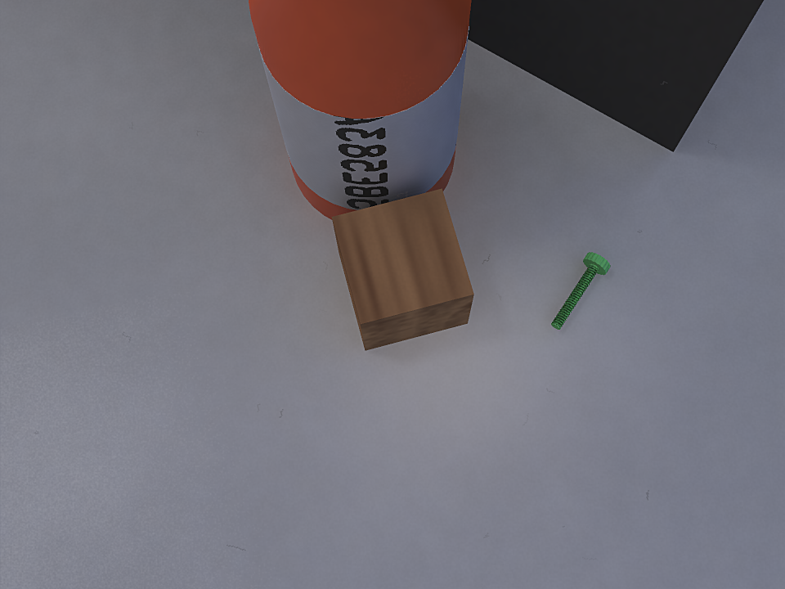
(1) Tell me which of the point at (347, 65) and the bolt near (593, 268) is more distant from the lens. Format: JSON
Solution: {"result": "bolt near (593, 268)"}
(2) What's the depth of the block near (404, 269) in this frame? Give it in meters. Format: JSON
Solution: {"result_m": 0.261}
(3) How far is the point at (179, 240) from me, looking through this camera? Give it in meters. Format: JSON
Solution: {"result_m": 0.295}
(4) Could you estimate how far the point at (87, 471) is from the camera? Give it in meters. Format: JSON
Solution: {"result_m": 0.278}
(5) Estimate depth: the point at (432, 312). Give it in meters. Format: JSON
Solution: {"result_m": 0.266}
